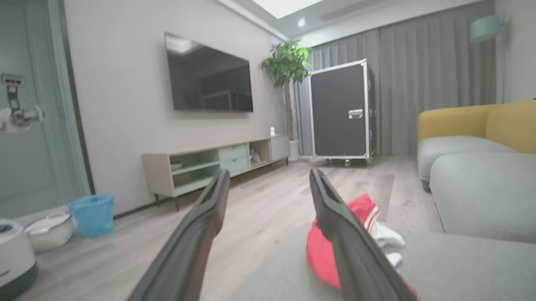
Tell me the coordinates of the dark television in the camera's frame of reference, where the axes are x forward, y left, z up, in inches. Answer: (89.5, 25.9, 38.0)
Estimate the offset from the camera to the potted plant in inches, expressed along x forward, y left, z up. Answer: (126.1, -9.4, 58.0)
